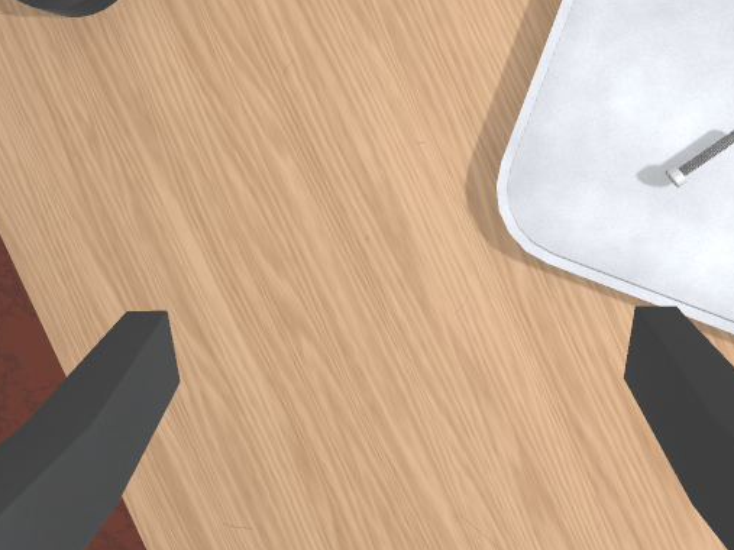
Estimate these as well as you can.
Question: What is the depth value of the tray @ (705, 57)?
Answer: Approximately 26.5 centimetres

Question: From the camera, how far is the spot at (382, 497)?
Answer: Approximately 34.2 centimetres

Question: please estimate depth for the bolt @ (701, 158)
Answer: Approximately 26.6 centimetres

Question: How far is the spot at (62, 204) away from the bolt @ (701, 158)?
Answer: Approximately 33.0 centimetres

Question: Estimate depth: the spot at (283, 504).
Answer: Approximately 35.9 centimetres

